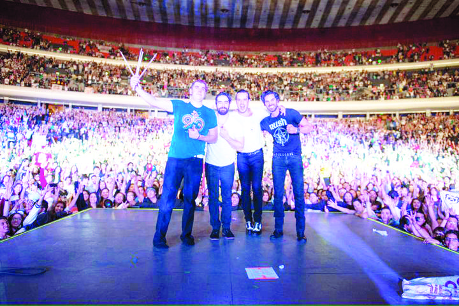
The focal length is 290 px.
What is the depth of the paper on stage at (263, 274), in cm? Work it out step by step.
Edges: (246, 273), (276, 273)
Physical size ≈ 21.6 cm
Size in the image = 276 − 246 = 30 px
Depth = focal length × physical size / size in the image = 290 × 21.6 / 30 = 208.8 cm
